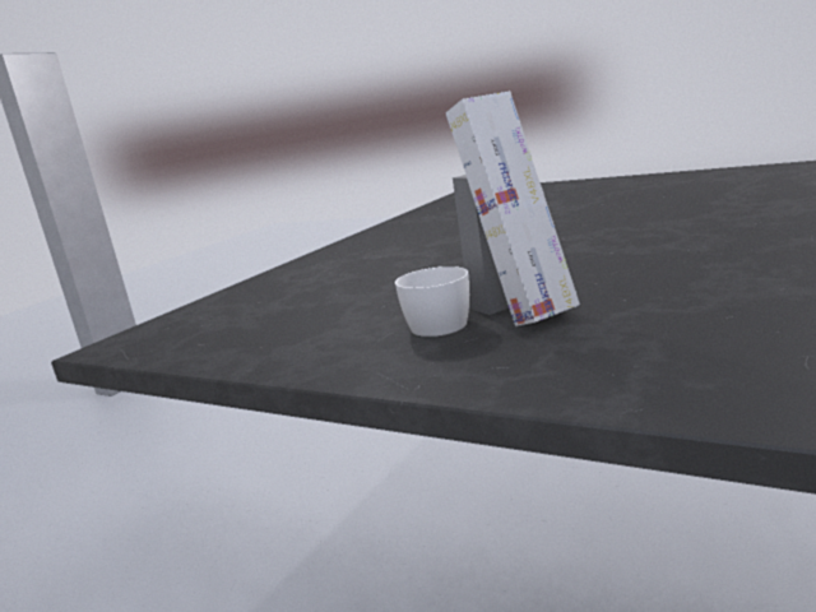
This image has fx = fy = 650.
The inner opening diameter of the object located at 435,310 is 2.9 in.
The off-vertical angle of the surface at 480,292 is 1°.
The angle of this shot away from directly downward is 73°.
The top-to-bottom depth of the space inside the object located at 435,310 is 2.1 in.
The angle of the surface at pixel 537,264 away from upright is 19°.
